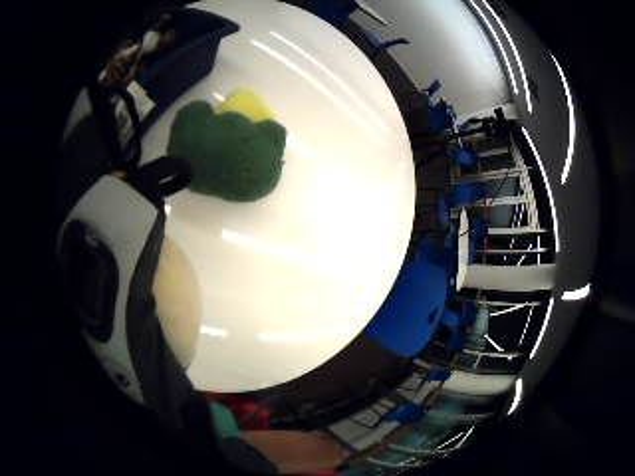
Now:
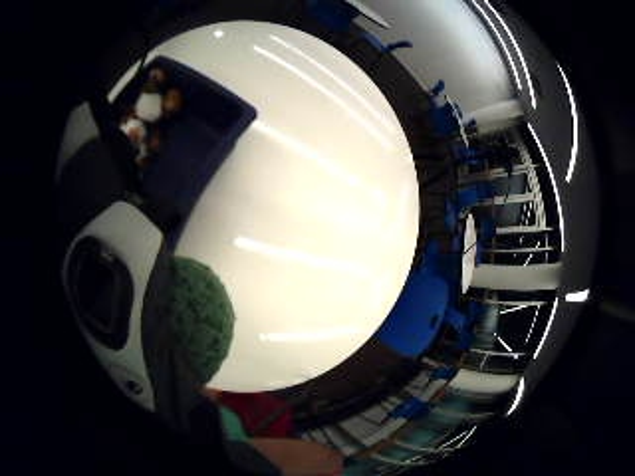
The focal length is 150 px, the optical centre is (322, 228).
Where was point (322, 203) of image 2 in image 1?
[306, 148]
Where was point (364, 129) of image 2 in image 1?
[356, 94]
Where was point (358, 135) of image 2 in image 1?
[349, 97]
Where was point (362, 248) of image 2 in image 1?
[352, 212]
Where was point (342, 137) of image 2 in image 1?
[332, 95]
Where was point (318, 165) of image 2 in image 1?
[304, 112]
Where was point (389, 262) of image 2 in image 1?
[385, 237]
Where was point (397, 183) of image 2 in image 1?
[392, 152]
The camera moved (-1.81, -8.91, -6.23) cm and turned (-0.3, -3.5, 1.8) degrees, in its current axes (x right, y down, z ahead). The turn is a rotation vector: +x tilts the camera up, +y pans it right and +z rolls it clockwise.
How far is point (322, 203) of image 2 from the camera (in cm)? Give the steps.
In image 1: (306, 148)
Lens distortion: too large to triangulate
Depth ~ 30.5 cm
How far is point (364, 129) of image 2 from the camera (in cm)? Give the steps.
In image 1: (356, 94)
Lens distortion: too large to triangulate
Depth ~ 36.2 cm
